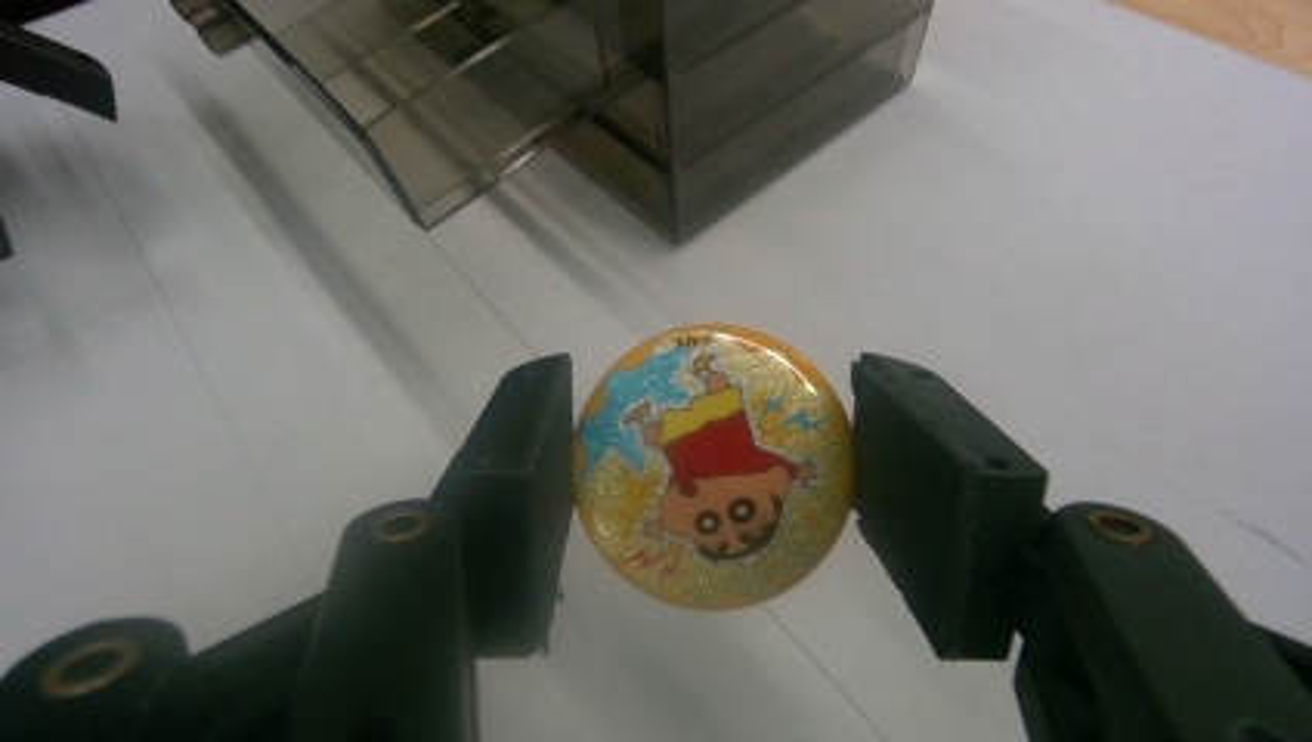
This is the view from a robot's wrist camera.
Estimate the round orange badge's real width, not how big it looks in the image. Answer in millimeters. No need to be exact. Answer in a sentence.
A gripper closing on the round orange badge needs an opening of about 35 mm.
